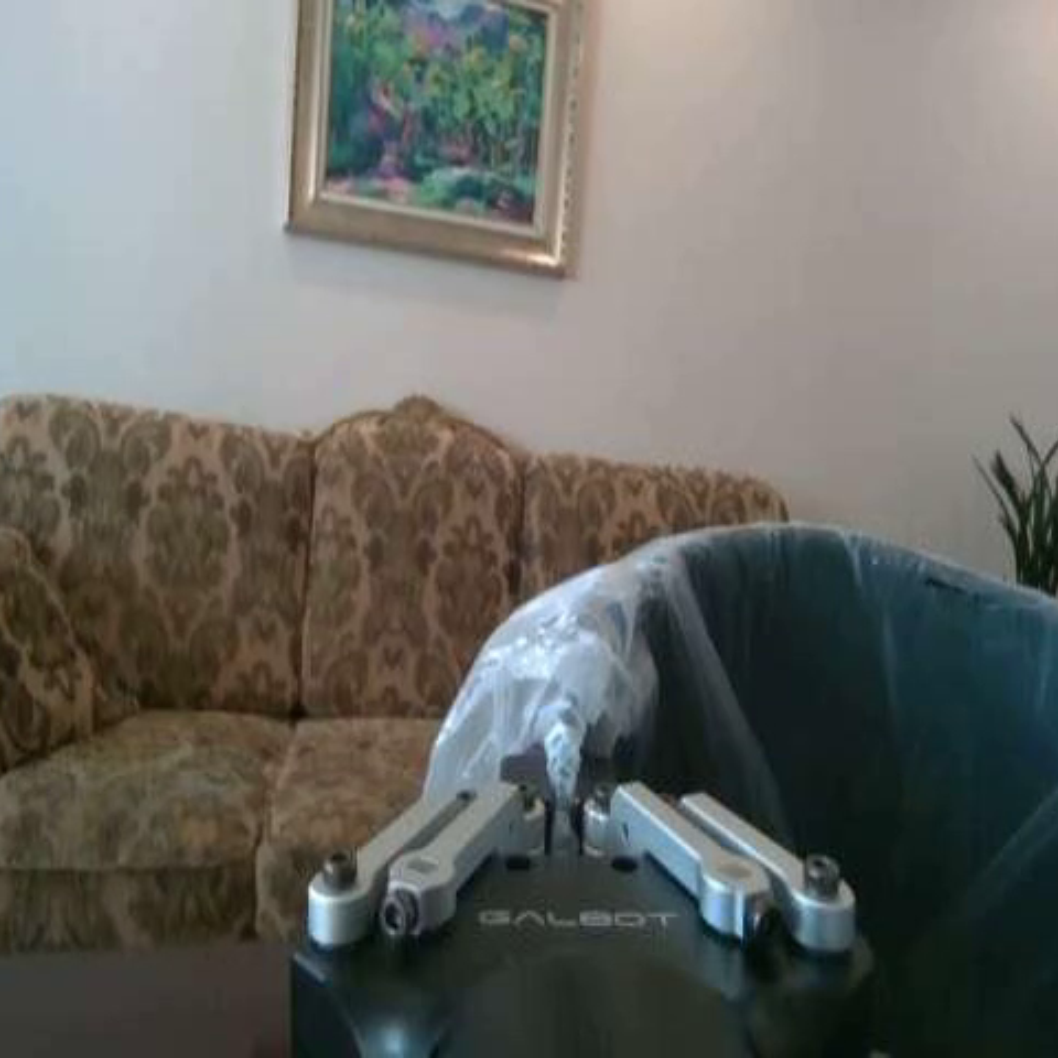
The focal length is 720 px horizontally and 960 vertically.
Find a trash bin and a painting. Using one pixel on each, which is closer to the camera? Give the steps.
Trash bin: pixel (902, 715), depth ≈ 27.1 cm
Painting: pixel (433, 104), depth ≈ 205.7 cm
Depths: 27.1 < 205.7
Answer: trash bin
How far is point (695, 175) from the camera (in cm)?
223.5
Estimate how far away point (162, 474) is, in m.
1.679
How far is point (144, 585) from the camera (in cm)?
163.7
